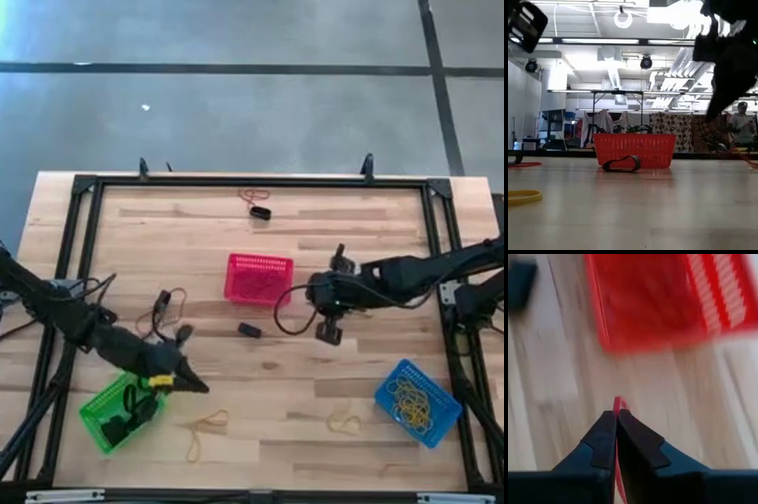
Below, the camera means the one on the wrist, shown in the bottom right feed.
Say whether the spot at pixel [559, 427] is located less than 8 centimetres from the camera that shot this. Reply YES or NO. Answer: NO
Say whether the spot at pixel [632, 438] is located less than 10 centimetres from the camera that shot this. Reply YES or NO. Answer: YES
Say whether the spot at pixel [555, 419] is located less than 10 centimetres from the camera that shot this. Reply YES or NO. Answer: NO
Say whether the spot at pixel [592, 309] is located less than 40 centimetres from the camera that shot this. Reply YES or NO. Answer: YES
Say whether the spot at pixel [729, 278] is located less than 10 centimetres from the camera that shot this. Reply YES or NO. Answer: NO
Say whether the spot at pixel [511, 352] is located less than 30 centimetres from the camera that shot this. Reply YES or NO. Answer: YES
